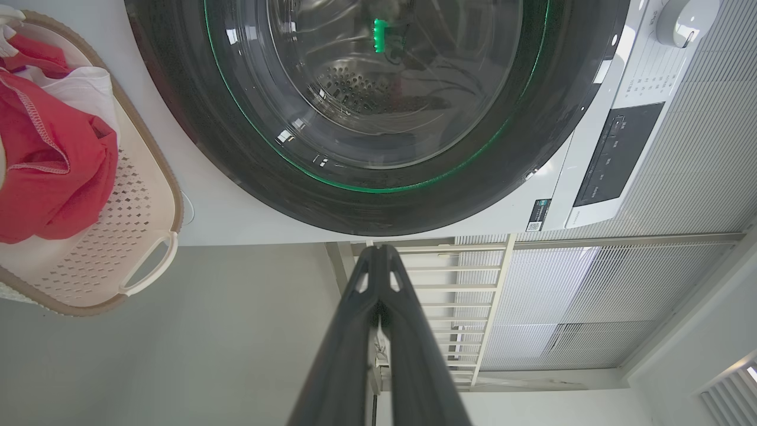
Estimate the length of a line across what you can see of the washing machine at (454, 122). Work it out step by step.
Real span ≈ 67.9 cm
Edge pixels: (178, 122), (660, 122)
Span in pixels = 660 − 178 = 482 px
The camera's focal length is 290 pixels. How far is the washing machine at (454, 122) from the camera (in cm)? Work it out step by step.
Distance = focal length × real span / span in pixels = 290 × 67.9 / 482 = 40.9 cm
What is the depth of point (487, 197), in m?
0.399
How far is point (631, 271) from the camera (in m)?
1.780
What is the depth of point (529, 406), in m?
2.388
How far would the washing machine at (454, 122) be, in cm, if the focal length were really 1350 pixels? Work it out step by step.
Distance = focal length × real span / span in pixels = 1350 × 67.9 / 482 = 190.2 cm
